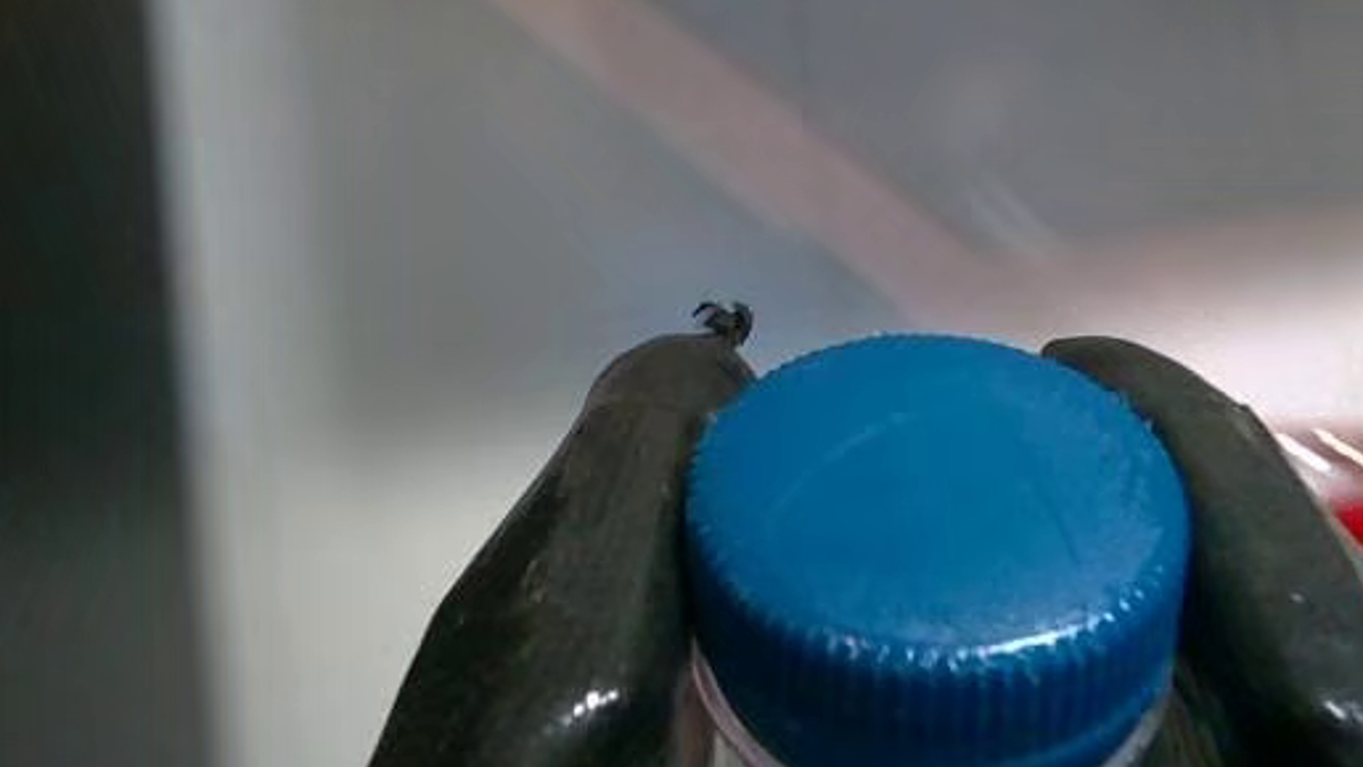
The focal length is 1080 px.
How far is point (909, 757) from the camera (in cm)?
5.8
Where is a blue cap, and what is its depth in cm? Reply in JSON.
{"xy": [940, 527], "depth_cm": 6.3}
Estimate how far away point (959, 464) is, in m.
0.067
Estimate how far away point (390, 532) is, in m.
0.473
